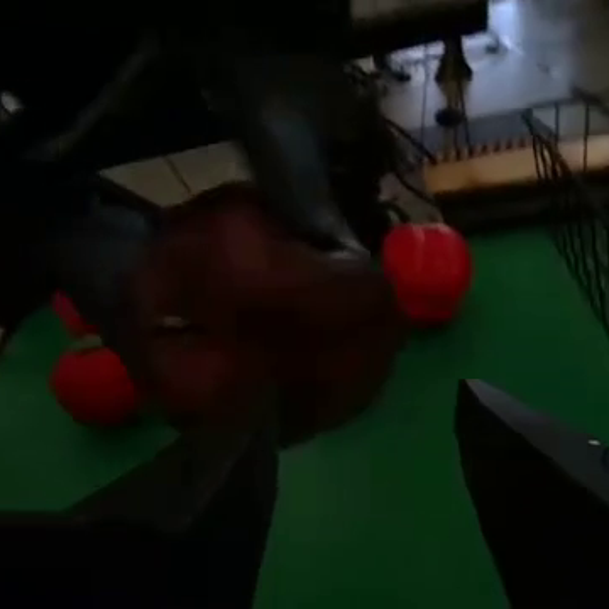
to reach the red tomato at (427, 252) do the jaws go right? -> yes
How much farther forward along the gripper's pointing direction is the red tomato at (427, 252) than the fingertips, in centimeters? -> 31.5 cm
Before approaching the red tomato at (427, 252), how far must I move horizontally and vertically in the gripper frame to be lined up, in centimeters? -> 7.1 cm to the right / 5.4 cm down
